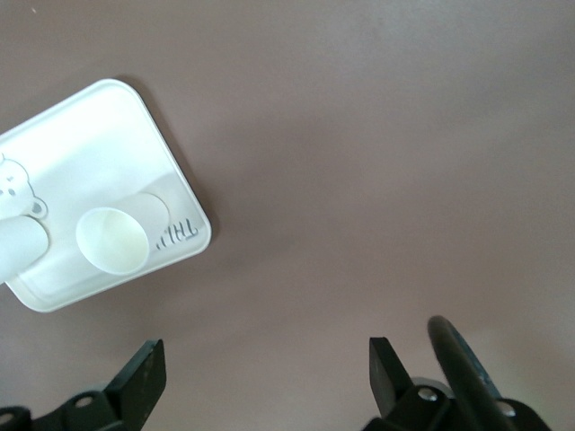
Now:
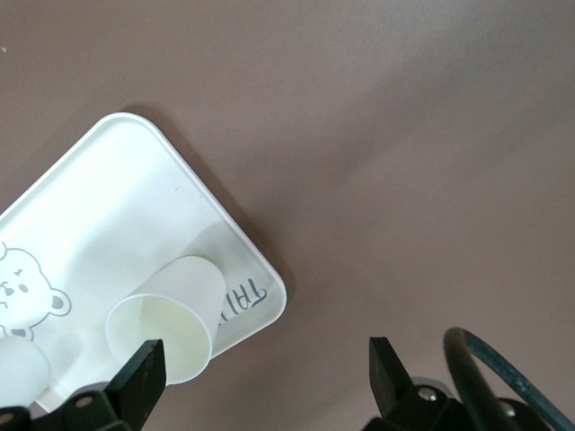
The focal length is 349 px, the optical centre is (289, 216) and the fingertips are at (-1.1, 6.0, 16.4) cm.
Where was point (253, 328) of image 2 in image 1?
[182, 254]
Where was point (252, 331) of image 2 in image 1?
[180, 256]
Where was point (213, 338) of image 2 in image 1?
[150, 251]
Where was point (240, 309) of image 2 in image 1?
[176, 239]
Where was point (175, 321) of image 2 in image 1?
[127, 233]
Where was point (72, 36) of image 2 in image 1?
[88, 14]
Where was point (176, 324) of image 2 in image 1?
[127, 235]
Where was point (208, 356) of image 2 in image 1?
[143, 261]
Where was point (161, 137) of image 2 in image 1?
[141, 104]
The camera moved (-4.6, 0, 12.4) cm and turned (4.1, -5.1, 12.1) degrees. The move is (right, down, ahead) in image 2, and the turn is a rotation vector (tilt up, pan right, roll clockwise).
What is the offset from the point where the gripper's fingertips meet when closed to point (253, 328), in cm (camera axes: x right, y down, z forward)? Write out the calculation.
Same point in image 1: (182, 254)
Lens distortion: small
Corrected for the turn = (182, 254) rotated by (-4.1, 5.1, -12.1) degrees = (227, 296)
Parallax in y = 296 - 328 = -32 px
Pixels from centre = 296 - 216 = 80 px
Depth = (focal length * move down - pixels from centre * move ahead) / parallax = (349 * 0 - 80 * 12.4) / (-32) = (0 - 992) / (-32) = -992 / (-32) = 31.0 cm
Right of the camera = (x - centre x) * depth / focal length = (253 - 289) * 31.0 / 349 = -3.2 cm
Down from the camera = (y - centre y) * depth / focal length = (328 - 216) * 31.0 / 349 = 9.9 cm
Offset = (right, down, depth) - fingertips = (-3.2, 9.9, 31.0) - (-1.1, 6.0, 16.4) = (-2.1, 3.9, 14.6) cm
Is that point where the fingertips would close? no
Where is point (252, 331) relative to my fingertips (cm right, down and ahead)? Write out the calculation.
Same point in image 1: (180, 256)
Lens distortion: small
Corrected for the turn = (180, 256) rotated by (-4.1, 5.1, -12.1) degrees = (225, 299)
Parallax in y = 299 - 331 = -32 px
Pixels from centre = 299 - 216 = 83 px
Depth = (focal length * move down - pixels from centre * move ahead) / parallax = (349 * 0 - 83 * 12.4) / (-32) = (0 - 1029.2) / (-32) = -1029.2 / (-32) = 32.2 cm
Right of the camera = (x - centre x) * depth / focal length = (252 - 289) * 32.2 / 349 = -3.4 cm
Down from the camera = (y - centre y) * depth / focal length = (331 - 216) * 32.2 / 349 = 10.6 cm
Offset = (right, down, depth) - fingertips = (-3.4, 10.6, 32.2) - (-1.1, 6.0, 16.4) = (-2.3, 4.6, 15.8) cm
Is that point where the fingertips would close? no
